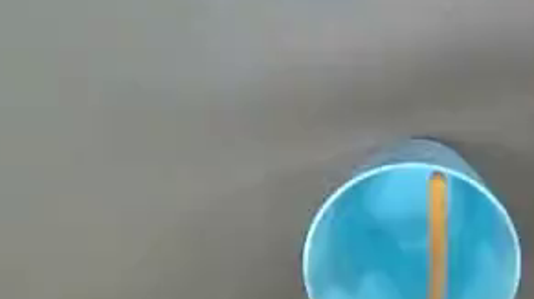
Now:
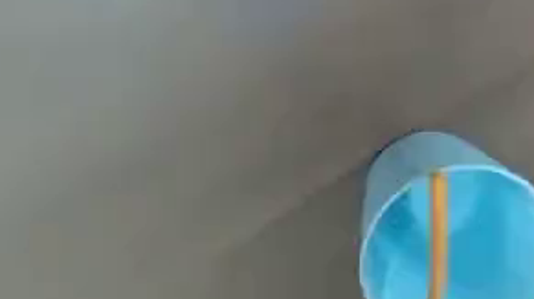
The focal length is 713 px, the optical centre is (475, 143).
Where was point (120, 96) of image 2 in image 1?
[155, 13]
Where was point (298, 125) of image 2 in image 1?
[310, 97]
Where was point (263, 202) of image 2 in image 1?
[251, 162]
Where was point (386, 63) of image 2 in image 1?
[414, 64]
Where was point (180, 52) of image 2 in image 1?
out of view
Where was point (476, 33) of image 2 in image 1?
[510, 64]
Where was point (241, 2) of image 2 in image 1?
out of view
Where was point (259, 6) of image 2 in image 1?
out of view
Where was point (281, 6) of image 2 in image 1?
out of view
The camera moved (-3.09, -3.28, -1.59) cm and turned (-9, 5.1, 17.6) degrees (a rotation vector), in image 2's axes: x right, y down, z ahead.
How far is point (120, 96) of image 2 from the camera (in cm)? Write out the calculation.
Same point in image 1: (155, 13)
Lens distortion: small
Without the rotation = (155, 13) rotated by (9, -5.1, -17.6) degrees = (20, 9)
Parallax in x = 20 − 120 = -100 px
Pixels from centre = 20 − 475 = -455 px
Depth = (focal length × move right − pixels from centre × move ahead) ÷ parallax = (713 × (-3.09) − (-455) × (-1.59)) ÷ (-100) = (-2203.17 − 723.45) ÷ (-100) = -2926.62 ÷ (-100) = 29.3 cm
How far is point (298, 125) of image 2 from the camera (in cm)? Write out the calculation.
Same point in image 1: (310, 97)
Lens distortion: small
Without the rotation = (310, 97) rotated by (9, -5.1, -17.6) degrees = (215, 46)
Parallax in x = 215 − 298 = -83 px
Pixels from centre = 215 − 475 = -260 px
Depth = (focal length × move right − pixels from centre × move ahead) ÷ parallax = (713 × (-3.09) − (-260) × (-1.59)) ÷ (-83) = (-2203.17 − 413.4) ÷ (-83) = -2616.57 ÷ (-83) = 31.5 cm
